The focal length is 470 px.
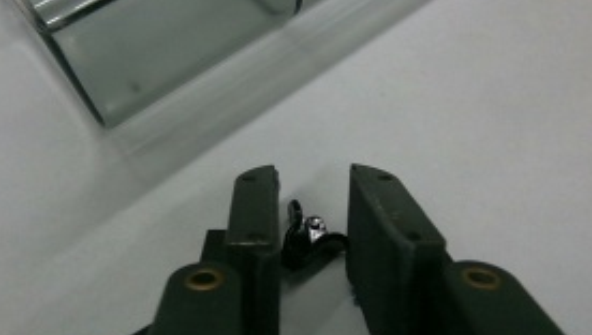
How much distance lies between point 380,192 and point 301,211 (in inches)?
0.97

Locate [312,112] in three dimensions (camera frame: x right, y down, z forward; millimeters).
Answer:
(4, -15, 128)

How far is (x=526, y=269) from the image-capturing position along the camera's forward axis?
11.0 cm

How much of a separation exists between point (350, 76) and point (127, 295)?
0.271 ft

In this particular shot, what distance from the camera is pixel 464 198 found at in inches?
4.62

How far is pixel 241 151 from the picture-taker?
0.121m

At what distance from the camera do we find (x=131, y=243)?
109 mm

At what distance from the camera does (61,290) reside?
4.04 inches

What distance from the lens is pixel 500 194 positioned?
0.118 metres

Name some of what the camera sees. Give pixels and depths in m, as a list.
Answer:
- shiny stud (307, 237): 0.095 m

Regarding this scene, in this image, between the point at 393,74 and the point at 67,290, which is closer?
the point at 67,290

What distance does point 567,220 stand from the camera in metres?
0.116

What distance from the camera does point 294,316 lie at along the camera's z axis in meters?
0.103

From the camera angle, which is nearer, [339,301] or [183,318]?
[183,318]

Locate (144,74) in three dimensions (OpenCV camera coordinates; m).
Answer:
(-0.043, -0.026, 0.129)

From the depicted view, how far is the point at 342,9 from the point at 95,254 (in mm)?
100

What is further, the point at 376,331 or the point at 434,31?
the point at 434,31

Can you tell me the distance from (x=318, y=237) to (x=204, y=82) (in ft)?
0.198
